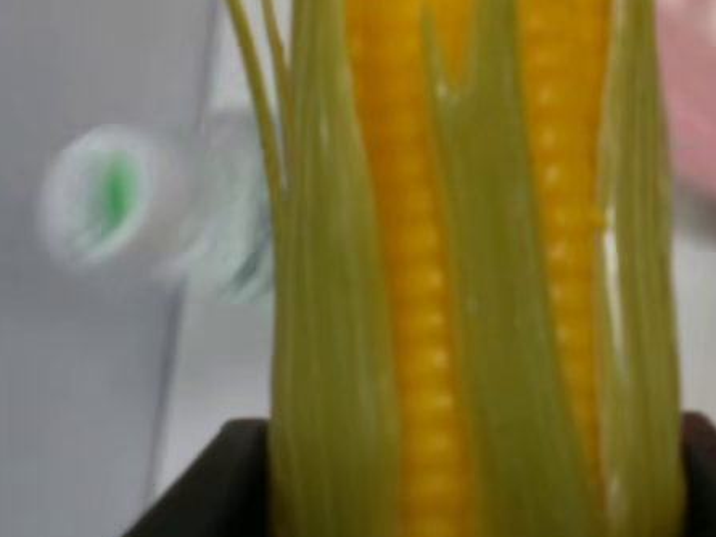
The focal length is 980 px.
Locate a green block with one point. I don't see a green block.
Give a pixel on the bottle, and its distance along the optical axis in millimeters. (121, 193), 313 millimeters
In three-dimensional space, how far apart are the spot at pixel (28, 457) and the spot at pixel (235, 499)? about 385 millimeters
